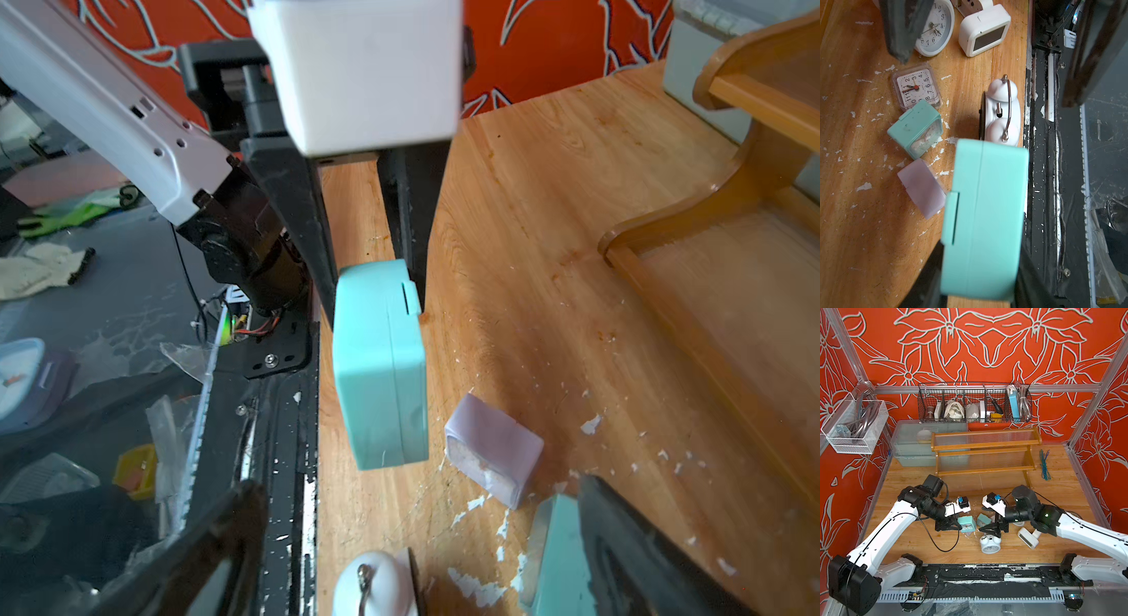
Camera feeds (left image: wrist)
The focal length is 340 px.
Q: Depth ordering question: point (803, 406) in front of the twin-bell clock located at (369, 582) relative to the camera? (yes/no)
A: No.
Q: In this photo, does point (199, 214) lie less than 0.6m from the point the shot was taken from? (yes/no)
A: Yes.
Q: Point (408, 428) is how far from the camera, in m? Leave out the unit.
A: 0.129
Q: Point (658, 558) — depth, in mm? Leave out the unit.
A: 65
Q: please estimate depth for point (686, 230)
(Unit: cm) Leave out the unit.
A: 34.1
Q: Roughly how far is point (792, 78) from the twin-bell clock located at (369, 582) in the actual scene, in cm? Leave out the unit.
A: 37.9
